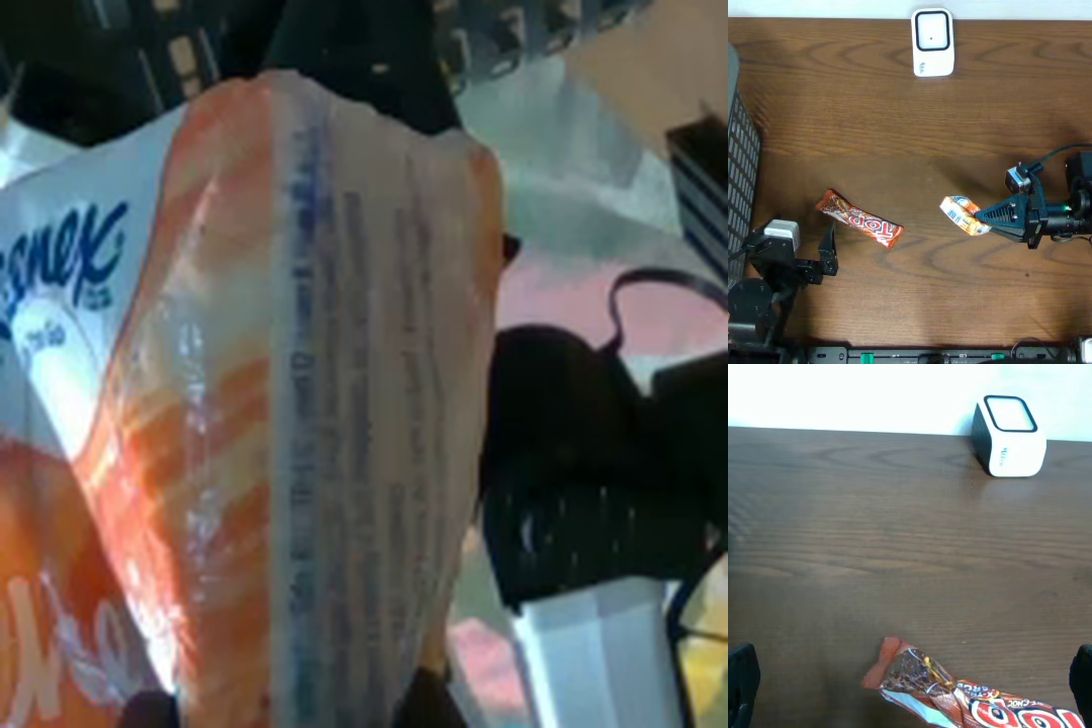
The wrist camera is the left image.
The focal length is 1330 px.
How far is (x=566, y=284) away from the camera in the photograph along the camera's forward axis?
3.468 ft

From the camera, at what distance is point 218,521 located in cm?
8.2

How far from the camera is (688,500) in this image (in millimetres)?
447

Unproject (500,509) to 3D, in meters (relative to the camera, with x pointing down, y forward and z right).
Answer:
(0.047, 0.439, 0.043)

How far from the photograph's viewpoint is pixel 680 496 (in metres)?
0.447

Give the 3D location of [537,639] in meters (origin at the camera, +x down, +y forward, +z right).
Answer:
(0.095, 0.469, 0.059)

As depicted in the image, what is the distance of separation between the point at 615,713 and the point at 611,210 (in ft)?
1.975

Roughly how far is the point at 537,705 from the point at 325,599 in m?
0.427

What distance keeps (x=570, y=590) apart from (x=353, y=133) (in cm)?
38.5

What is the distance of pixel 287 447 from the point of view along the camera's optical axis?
0.082m

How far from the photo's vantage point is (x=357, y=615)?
3.21 inches

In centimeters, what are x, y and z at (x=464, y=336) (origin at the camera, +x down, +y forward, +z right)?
(-0.2, 9.2, 0.7)

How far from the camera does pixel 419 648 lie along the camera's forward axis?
0.279 feet

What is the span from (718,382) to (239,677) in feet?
1.349

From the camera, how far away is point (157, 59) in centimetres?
46.2

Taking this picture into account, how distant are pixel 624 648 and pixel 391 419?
40.9 centimetres

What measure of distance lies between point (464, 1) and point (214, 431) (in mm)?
429

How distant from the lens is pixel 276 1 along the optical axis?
0.398 metres
